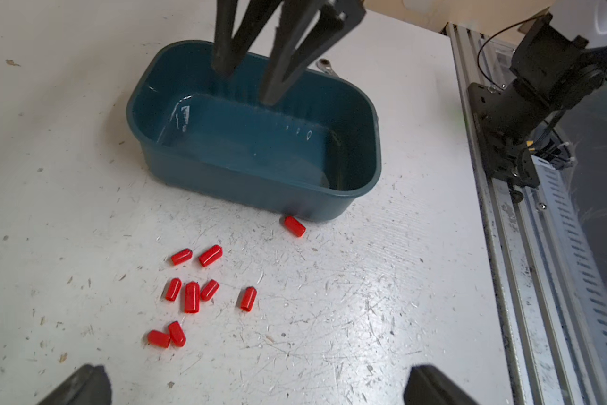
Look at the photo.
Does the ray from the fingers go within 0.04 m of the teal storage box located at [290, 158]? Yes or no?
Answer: no
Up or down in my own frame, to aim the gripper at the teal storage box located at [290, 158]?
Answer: down
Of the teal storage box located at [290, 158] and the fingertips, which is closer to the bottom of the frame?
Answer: the fingertips
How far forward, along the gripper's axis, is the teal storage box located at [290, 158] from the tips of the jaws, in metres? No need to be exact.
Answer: 0.29 m
